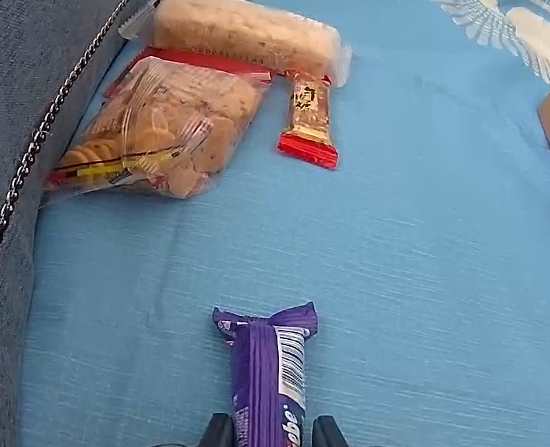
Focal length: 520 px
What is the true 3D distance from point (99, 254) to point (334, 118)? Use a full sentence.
Point (334, 118) lies at a distance from point (99, 254) of about 154 millimeters.
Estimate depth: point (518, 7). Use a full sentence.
The depth of point (518, 7) is 504 millimeters.
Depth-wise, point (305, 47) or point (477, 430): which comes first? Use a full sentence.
For point (305, 47) versus point (477, 430), closer to the camera is point (477, 430).
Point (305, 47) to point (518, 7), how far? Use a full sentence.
The estimated distance from point (518, 7) to point (305, 47) is 369 millimeters.
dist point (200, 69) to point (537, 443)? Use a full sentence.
The vector from point (200, 69) to point (537, 443) has a length of 228 millimeters.
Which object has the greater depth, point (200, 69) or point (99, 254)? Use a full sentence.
Between point (200, 69) and point (99, 254), the object deeper in the scene is point (200, 69).
